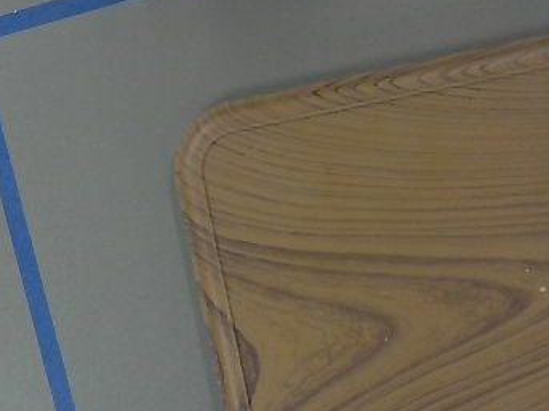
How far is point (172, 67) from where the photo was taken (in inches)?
13.96

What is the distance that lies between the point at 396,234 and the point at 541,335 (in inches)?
3.06

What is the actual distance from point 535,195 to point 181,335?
0.18 meters

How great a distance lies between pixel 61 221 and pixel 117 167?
40mm

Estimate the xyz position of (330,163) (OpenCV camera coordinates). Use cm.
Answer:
(2.5, -1.9, 34.2)

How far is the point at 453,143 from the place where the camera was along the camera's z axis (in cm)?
34.0

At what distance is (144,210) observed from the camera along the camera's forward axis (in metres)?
0.36

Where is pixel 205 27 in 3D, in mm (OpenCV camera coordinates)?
(-33, -86, 352)

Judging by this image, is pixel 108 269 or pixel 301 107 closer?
pixel 301 107

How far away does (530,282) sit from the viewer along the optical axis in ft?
1.13

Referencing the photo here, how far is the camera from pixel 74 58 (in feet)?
1.17

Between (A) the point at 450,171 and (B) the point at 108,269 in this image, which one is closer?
(A) the point at 450,171

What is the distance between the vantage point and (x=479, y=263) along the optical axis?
0.34 meters

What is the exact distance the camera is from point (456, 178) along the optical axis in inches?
13.43

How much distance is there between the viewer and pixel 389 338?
1.146 ft

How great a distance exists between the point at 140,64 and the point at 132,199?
0.217 ft

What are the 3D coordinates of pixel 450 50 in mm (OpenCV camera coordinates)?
(81, -72, 350)

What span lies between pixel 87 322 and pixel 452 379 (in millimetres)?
175

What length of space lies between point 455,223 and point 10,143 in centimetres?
21.7

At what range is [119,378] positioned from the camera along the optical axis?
1.211ft
